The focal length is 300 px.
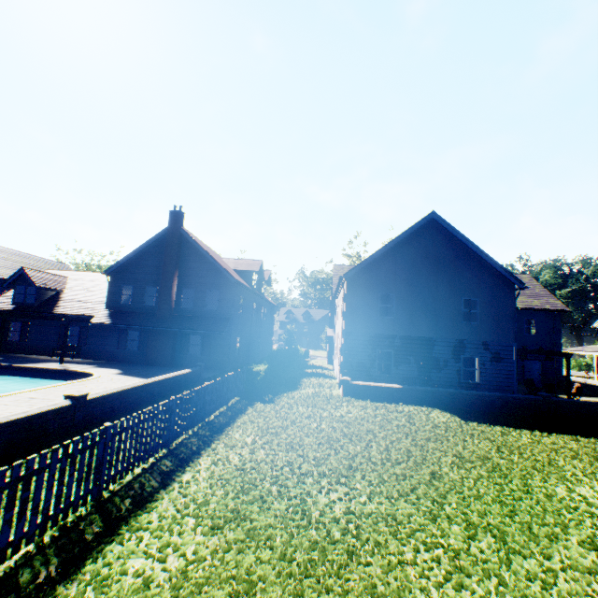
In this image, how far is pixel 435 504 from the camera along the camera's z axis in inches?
235

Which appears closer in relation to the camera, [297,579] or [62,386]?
[297,579]

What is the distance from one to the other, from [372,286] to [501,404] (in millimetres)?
9128

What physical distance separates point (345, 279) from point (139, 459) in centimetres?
1475

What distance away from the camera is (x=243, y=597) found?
3.65 meters

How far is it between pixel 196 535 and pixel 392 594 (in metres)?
2.91

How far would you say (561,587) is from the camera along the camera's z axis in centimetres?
406

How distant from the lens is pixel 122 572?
151 inches

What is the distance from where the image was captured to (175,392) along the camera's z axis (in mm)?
14125

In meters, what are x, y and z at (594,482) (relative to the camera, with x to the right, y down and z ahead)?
(7.48, 4.65, 7.57)

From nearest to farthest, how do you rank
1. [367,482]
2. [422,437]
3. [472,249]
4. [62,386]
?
[367,482] < [422,437] < [62,386] < [472,249]

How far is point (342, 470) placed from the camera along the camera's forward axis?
23.4ft

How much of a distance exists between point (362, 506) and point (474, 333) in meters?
15.7

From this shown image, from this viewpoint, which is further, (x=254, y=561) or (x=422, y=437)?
(x=422, y=437)

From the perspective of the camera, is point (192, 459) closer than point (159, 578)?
No

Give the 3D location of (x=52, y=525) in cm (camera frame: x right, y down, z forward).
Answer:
(-368, 339, 447)

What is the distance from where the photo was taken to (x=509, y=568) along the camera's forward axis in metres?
4.41

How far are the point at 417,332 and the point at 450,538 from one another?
1436cm

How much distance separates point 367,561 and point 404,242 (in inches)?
690

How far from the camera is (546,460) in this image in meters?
8.77

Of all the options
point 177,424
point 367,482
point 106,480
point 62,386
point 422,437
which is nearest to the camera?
point 106,480

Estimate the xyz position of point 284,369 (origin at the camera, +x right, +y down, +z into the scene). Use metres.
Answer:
(-1.21, 5.89, 24.98)

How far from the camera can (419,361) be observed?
1814 cm
